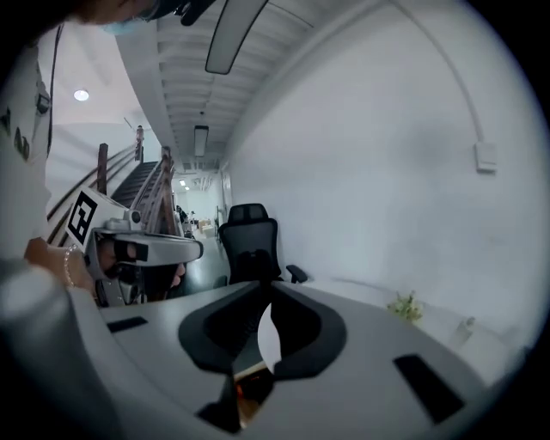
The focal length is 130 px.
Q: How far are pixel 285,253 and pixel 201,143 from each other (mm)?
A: 2329 millimeters.
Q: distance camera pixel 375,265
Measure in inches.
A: 20.8 inches.
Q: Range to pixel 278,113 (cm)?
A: 105.1 centimeters.
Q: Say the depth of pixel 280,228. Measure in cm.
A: 124.5 centimeters.
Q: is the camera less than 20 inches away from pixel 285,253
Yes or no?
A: No.
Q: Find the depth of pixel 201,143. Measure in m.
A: 1.991 meters.
